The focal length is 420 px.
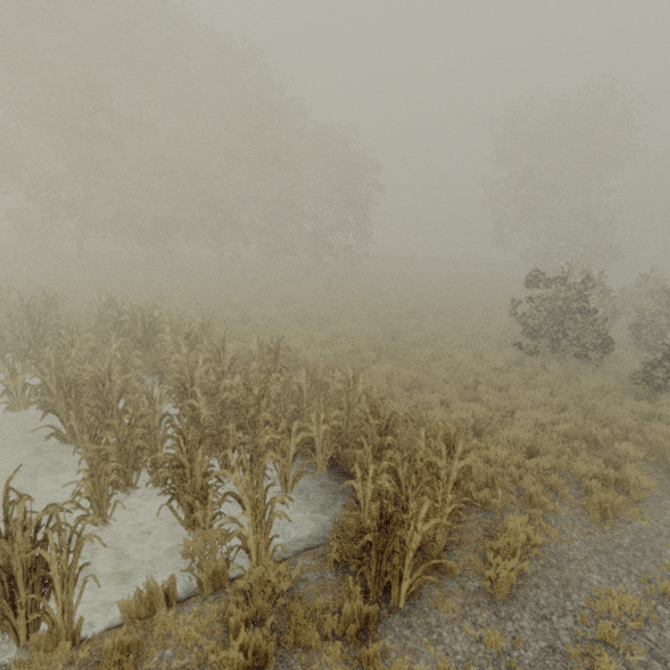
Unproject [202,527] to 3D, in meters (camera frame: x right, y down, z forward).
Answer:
(-1.93, 2.80, 6.53)

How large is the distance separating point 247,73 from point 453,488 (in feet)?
111

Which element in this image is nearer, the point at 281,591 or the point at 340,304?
the point at 281,591

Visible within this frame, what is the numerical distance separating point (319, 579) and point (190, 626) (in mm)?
1608

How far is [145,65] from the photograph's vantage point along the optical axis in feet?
84.4

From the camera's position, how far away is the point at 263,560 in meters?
5.10

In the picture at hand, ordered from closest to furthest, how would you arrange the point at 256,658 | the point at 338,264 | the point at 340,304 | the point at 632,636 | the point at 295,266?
1. the point at 256,658
2. the point at 632,636
3. the point at 340,304
4. the point at 295,266
5. the point at 338,264

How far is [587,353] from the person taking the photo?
15.7 meters

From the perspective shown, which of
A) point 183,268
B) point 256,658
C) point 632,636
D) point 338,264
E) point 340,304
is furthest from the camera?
point 338,264

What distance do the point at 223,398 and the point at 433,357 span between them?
8.55 metres

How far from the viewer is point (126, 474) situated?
7.62 meters

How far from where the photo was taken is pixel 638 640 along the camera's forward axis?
17.0ft

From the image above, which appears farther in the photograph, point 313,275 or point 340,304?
point 313,275

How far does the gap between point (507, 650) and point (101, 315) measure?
1310 cm

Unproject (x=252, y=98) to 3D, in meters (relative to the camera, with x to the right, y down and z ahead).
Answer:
(-5.73, -16.65, 29.28)

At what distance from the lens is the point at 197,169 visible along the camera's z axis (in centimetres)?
3290

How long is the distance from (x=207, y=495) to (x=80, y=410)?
11.6ft

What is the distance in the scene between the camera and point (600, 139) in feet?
106

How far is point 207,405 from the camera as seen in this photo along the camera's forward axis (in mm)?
8332

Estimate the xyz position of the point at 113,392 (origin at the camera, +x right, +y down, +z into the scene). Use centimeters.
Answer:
(-454, 114, 911)

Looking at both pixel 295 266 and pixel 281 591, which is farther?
pixel 295 266

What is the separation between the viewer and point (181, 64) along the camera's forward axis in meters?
28.3
